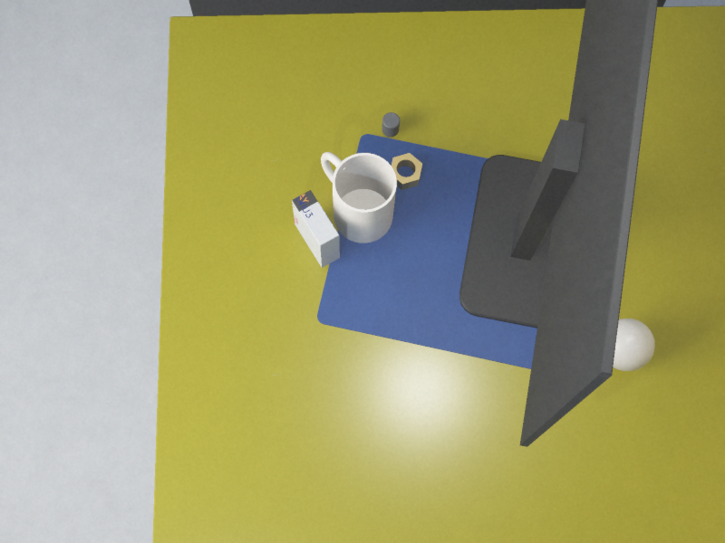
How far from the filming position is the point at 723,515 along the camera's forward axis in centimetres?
115.9

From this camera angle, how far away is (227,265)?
1.247 m

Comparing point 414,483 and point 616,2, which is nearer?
point 616,2

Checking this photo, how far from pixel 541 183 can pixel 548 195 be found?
18 millimetres

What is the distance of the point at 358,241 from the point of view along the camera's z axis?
1.251 meters

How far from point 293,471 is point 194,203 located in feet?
1.197

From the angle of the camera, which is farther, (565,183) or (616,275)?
(565,183)

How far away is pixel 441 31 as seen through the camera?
135.6 centimetres

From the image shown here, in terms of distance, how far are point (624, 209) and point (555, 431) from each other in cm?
50.8

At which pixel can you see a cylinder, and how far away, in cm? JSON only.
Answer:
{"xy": [391, 124], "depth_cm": 127.9}

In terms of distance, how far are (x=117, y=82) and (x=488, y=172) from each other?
1.254 meters

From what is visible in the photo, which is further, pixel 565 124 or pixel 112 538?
pixel 112 538

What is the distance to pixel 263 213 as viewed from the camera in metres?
1.269

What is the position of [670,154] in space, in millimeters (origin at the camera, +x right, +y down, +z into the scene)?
(403, -154, 1303)

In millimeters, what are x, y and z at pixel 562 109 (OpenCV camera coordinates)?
(265, -216, 1322)

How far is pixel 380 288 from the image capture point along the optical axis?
1.238 meters

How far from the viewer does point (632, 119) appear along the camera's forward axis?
0.767 metres

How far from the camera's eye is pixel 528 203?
115.0cm

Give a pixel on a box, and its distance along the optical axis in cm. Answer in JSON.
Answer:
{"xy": [316, 228], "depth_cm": 117.2}
